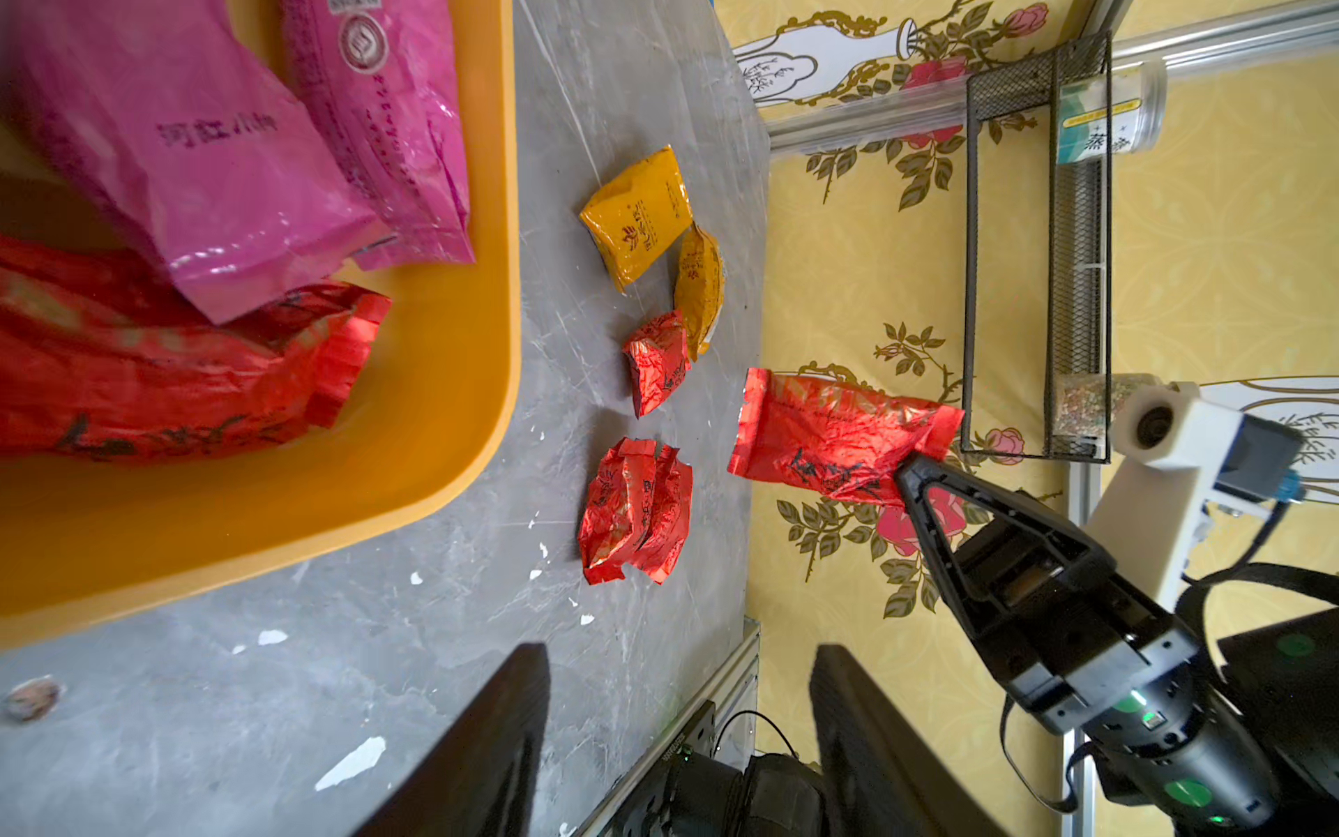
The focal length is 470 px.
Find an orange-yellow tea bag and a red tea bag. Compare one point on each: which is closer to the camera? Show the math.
Orange-yellow tea bag: pixel (639, 213), depth ≈ 32.6 cm
Red tea bag: pixel (830, 437), depth ≈ 21.8 cm
Compare the depths: 21.8 < 32.6
Closer to the camera: red tea bag
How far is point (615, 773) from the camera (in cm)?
37.8
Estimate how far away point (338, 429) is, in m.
0.173
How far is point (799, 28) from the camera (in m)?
0.587
